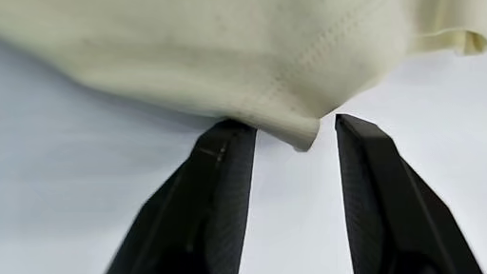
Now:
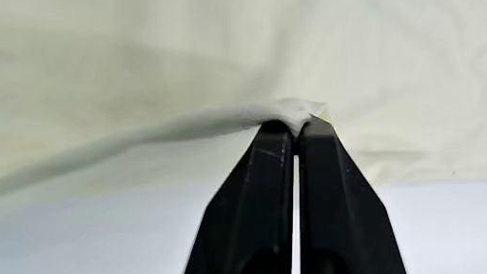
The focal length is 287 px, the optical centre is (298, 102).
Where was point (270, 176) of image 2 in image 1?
on the gripper
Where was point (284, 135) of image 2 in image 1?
on the gripper
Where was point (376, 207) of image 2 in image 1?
on the gripper
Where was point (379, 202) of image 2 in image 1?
on the gripper
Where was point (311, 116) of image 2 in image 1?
moved
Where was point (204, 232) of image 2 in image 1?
on the gripper
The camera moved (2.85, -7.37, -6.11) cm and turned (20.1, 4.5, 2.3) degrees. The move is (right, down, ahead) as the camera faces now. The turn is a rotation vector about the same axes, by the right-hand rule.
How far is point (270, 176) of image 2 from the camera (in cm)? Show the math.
Same point in image 1: it moves with the camera, so can't triangulate
Estimated depth ≈ 6.7 cm
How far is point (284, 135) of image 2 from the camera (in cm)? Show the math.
Same point in image 1: it moves with the camera, so can't triangulate
Estimated depth ≈ 7.9 cm
